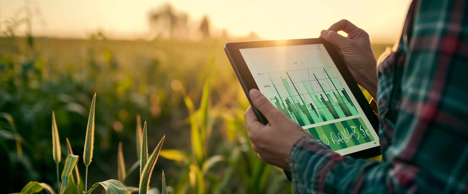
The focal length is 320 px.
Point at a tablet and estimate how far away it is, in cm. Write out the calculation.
Pixel: (309, 90)
Edges: (231, 42), (379, 143)
Size in pixels = √((379 − 231)² + (143 − 42)²) = 179 px
Actual size ≈ 29.0 cm
Distance = focal length × actual size / size in pixels = 320 × 29.0 / 179 = 51.8 cm
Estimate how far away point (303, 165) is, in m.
0.349
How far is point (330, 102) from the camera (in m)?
0.509
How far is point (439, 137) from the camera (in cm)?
27.5
